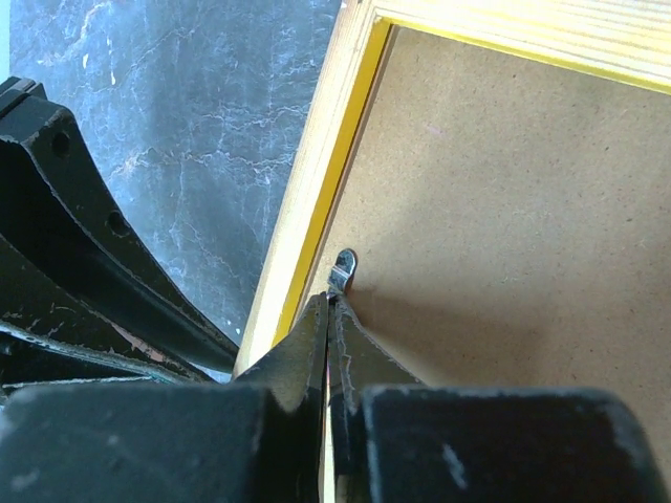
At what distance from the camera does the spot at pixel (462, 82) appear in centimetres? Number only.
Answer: 12
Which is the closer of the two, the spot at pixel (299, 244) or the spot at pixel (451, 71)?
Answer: spot at pixel (451, 71)
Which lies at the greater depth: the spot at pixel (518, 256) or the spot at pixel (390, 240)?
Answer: spot at pixel (390, 240)
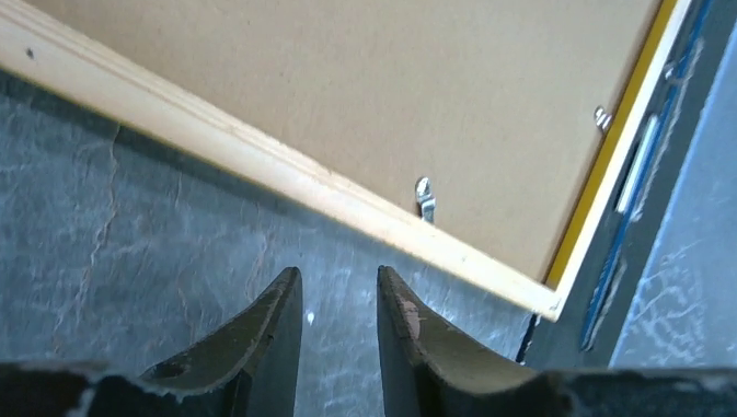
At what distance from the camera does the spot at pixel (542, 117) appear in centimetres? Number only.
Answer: 24
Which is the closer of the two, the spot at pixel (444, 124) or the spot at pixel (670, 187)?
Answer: spot at pixel (444, 124)
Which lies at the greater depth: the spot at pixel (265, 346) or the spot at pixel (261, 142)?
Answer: spot at pixel (261, 142)
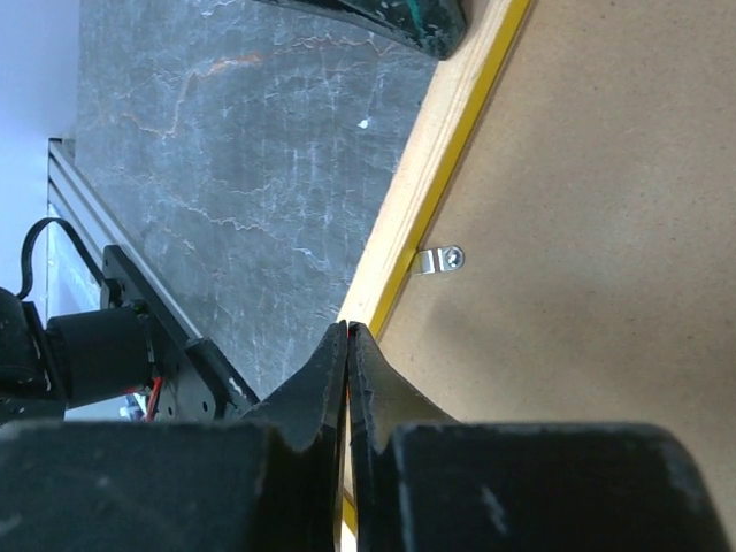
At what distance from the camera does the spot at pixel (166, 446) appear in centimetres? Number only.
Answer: 3
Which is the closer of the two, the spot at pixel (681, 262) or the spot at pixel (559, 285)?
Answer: spot at pixel (681, 262)
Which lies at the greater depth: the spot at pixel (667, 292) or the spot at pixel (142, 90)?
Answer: spot at pixel (142, 90)
